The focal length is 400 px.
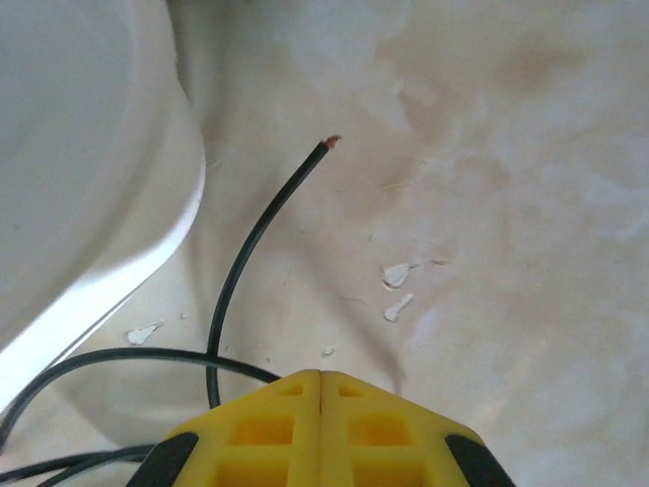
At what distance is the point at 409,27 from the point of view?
0.440 ft

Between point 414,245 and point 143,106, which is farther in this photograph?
point 414,245

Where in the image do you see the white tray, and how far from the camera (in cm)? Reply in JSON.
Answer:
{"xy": [92, 203], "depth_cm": 6.4}

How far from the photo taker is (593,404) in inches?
4.60

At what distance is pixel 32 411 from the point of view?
0.121 m

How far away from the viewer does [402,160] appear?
0.128 metres

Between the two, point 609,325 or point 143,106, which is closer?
point 143,106

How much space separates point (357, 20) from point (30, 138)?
0.116 metres

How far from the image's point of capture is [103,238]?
0.065 m

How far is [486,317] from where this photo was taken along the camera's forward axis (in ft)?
0.398

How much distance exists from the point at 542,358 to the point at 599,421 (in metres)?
0.024

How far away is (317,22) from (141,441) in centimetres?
14.6

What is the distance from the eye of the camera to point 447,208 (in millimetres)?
126

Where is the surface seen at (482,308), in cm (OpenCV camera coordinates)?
(5.0, 1.9, 12.2)

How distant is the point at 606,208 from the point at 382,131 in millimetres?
75

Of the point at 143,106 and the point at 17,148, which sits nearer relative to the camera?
the point at 143,106

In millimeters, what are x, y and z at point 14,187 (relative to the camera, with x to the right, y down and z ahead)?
(-99, -19, 128)

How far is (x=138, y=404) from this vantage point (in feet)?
0.397
